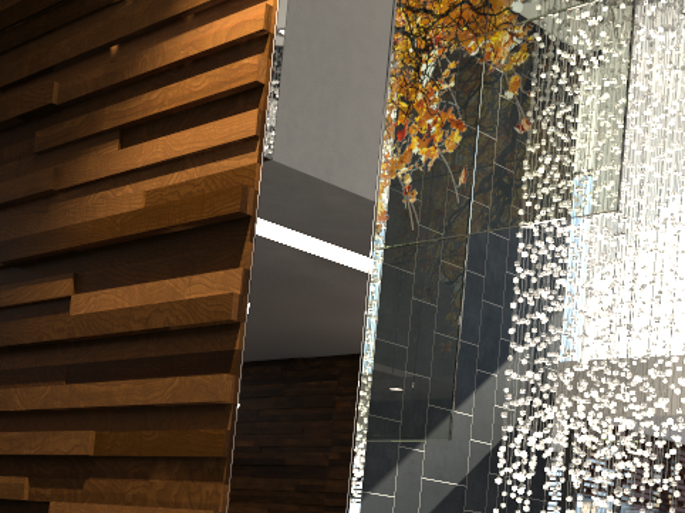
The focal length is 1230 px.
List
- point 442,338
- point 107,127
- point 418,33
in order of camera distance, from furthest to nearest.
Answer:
point 418,33 > point 442,338 > point 107,127

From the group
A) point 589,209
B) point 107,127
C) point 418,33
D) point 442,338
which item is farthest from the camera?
point 418,33

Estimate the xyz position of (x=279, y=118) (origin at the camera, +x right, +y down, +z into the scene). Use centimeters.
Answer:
(-11, -24, 223)

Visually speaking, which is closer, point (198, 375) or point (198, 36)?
point (198, 375)

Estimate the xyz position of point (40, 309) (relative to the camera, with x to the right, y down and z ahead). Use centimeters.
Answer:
(-64, 11, 256)

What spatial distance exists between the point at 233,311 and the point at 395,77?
182 cm

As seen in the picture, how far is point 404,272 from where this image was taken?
3.57 m

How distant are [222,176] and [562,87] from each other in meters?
1.39

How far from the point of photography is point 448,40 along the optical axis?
12.1 feet

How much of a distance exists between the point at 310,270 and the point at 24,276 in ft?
2.40

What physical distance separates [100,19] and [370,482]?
6.51 m

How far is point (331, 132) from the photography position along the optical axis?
2.33 m

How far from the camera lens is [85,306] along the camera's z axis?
2.43 meters

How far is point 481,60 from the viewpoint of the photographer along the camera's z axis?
3.57 m

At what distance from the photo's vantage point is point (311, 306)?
2245 millimetres

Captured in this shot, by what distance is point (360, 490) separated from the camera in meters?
8.68

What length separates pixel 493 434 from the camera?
9.90m

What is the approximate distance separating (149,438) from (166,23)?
2.68ft

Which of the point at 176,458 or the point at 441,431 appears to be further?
the point at 441,431

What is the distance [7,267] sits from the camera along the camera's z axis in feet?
8.81

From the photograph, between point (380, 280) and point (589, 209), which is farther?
point (380, 280)

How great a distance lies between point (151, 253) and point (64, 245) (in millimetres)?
261

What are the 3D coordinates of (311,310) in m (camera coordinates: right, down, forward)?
(-0.06, 0.10, 2.24)
